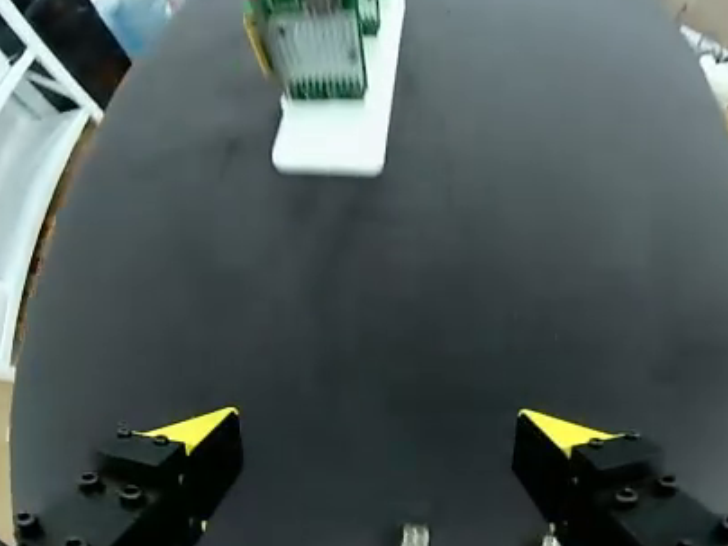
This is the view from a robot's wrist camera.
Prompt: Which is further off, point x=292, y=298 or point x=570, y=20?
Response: point x=570, y=20

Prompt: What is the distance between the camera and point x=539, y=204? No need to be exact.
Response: around 23cm

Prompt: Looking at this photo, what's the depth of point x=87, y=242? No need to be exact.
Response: around 26cm

